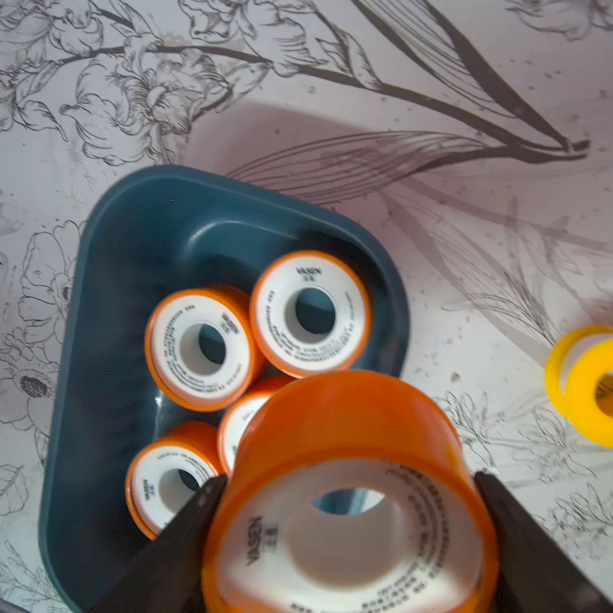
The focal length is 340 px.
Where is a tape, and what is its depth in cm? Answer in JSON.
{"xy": [302, 352], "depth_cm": 17.5}
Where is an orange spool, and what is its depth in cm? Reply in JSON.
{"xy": [203, 384], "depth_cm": 18.3}
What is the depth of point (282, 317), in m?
0.175
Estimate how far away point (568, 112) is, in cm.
19.1
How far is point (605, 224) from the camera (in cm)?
19.6
